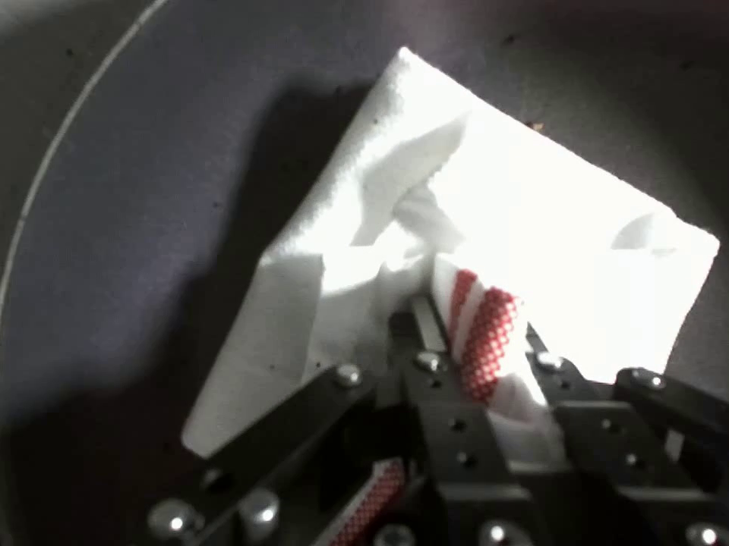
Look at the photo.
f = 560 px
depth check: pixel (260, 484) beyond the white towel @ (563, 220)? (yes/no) No.
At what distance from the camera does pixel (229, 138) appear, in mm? Roughly 180 millimetres.
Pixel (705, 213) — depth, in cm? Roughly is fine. Roughly 17 centimetres.
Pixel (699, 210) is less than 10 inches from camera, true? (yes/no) Yes.
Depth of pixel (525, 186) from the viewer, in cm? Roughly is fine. Roughly 16 centimetres.
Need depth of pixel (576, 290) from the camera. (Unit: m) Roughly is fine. Roughly 0.16 metres.
